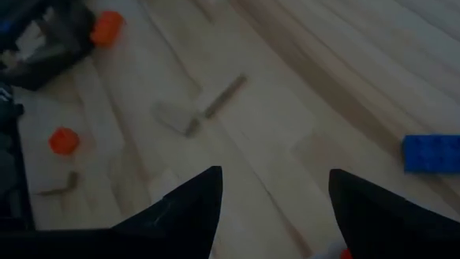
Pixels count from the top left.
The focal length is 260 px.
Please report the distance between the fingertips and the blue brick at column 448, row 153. Looks like 0.193 meters.
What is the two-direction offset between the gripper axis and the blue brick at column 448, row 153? Move the gripper 0.158 meters to the right and 0.039 meters down.
